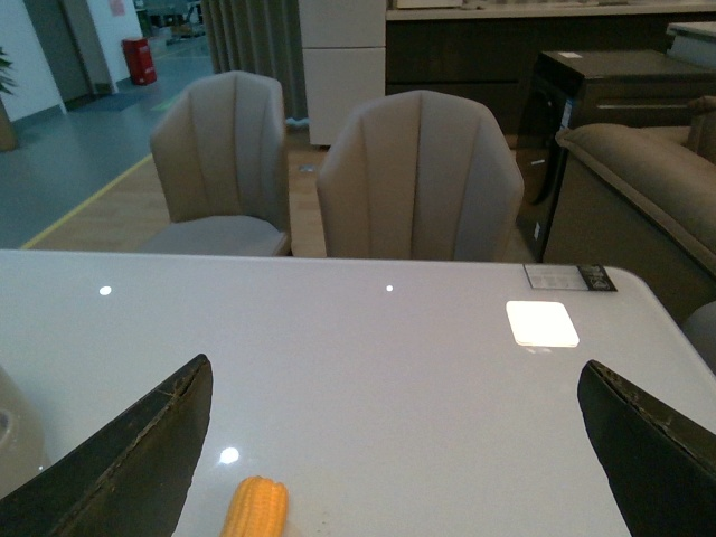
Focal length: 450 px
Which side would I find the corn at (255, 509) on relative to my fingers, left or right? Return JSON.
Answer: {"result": "left"}
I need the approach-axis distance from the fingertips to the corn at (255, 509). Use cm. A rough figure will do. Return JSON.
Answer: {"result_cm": 15}
